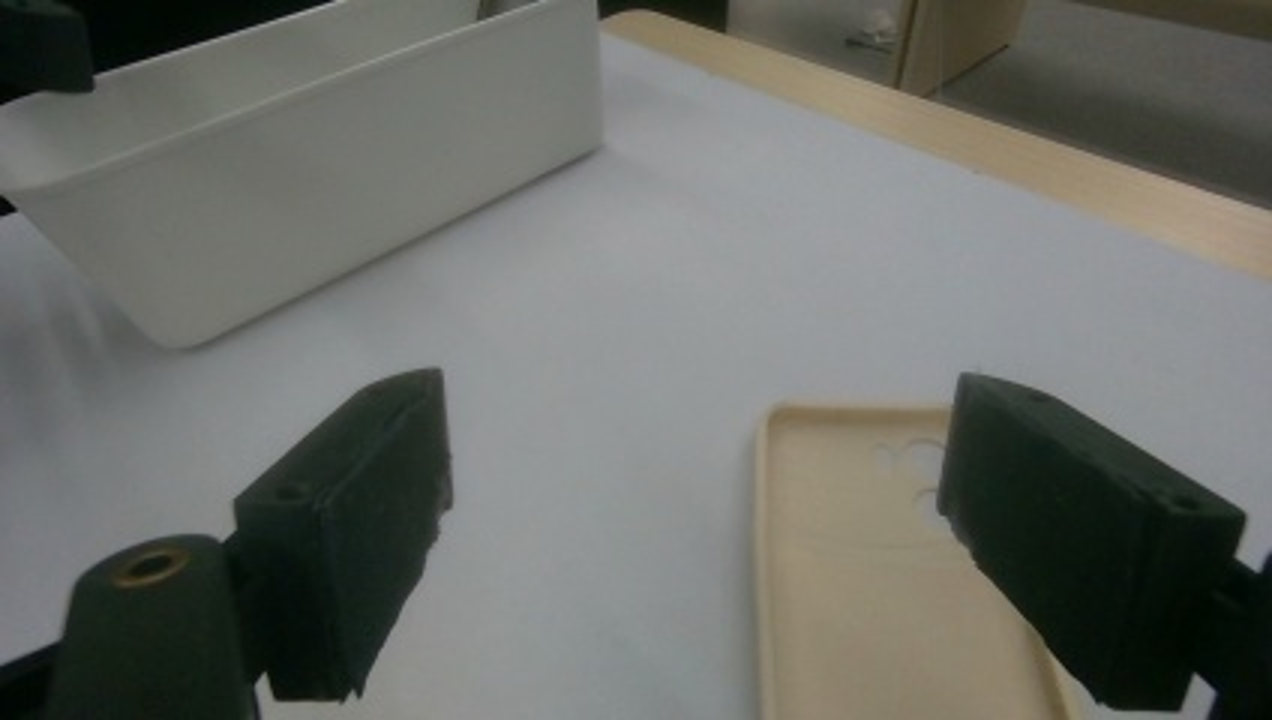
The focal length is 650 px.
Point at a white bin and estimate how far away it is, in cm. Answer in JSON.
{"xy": [268, 154], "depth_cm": 27.1}
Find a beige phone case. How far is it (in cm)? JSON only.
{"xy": [898, 640], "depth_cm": 19.0}
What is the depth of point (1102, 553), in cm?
6.9
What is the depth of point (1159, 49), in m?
1.85
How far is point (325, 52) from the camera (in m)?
0.38
